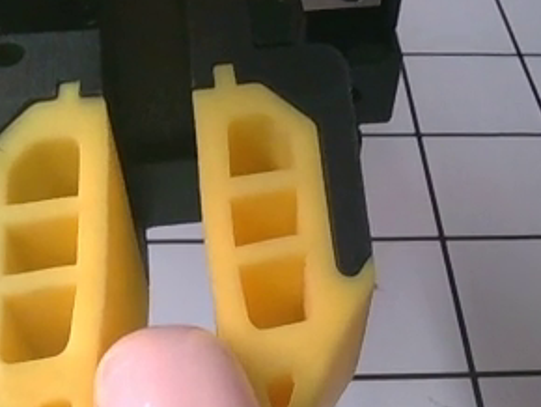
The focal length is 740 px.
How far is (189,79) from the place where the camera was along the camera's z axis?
0.140 metres

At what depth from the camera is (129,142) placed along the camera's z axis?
0.475 ft

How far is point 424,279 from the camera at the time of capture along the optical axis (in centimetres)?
44.5

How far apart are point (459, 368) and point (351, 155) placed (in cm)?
31.5

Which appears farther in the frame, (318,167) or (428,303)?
(428,303)

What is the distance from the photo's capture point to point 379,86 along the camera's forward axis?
0.167m

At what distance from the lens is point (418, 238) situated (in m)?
0.468

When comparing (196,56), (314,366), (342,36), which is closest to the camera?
(314,366)

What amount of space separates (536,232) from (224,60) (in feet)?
1.284

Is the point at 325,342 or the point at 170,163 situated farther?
the point at 170,163

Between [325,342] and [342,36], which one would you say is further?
[342,36]

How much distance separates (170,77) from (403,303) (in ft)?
1.046

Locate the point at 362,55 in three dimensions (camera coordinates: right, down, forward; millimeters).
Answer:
(20, -32, 162)

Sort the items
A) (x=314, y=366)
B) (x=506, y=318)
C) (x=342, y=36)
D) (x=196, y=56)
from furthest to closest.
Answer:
(x=506, y=318) → (x=342, y=36) → (x=196, y=56) → (x=314, y=366)

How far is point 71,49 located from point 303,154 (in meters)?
0.042

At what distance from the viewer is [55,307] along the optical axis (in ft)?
0.358

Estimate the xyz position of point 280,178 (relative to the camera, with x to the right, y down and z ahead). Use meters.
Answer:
(0.002, -0.004, 0.115)

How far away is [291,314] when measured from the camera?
11.5cm

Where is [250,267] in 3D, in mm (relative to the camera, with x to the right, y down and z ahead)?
(-3, 10, 110)

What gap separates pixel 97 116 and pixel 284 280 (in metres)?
0.039

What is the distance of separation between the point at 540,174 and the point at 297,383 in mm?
447

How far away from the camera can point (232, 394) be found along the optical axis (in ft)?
0.301

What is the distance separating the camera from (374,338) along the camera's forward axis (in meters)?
0.415
